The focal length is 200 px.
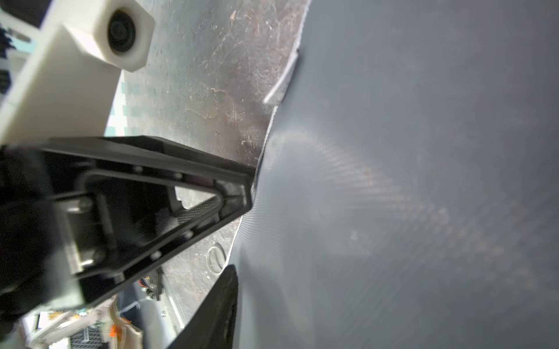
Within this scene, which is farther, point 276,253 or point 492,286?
point 276,253

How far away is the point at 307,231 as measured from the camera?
10.0cm

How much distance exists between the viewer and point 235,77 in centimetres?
13.8

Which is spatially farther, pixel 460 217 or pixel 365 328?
pixel 365 328

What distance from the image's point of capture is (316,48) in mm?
88

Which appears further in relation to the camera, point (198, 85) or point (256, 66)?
point (198, 85)

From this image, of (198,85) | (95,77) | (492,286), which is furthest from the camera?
(198,85)

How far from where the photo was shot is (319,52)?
87 millimetres

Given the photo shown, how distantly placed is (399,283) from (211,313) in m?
0.067

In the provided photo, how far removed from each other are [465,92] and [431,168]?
0.021 m

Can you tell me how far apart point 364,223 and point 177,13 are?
10.14 inches

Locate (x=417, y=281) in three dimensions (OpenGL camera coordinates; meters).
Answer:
(0.049, -0.036, -0.067)

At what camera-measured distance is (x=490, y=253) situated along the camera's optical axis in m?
0.054

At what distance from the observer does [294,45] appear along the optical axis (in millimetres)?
97

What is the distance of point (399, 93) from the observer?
6.6cm

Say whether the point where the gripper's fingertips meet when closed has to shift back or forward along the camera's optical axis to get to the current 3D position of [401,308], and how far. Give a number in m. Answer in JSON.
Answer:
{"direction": "back", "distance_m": 0.024}

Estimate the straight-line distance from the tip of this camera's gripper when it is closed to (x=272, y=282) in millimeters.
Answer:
34

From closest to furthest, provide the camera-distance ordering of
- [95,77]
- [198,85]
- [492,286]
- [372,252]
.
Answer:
[492,286] < [372,252] < [95,77] < [198,85]

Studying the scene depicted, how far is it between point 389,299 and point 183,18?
260mm

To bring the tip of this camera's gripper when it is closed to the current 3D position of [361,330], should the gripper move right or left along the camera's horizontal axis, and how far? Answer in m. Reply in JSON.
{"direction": "right", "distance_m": 0.036}

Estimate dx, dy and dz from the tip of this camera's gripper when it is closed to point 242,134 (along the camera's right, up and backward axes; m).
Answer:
(-0.023, 0.074, -0.041)

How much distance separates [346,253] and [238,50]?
131 mm

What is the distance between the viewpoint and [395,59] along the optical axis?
6.6 centimetres

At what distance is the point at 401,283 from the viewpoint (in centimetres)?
7.0

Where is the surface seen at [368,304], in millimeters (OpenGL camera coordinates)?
(38, -51, -80)

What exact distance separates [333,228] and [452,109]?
58mm

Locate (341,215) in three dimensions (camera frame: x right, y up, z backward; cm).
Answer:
(2.9, -1.9, -8.5)
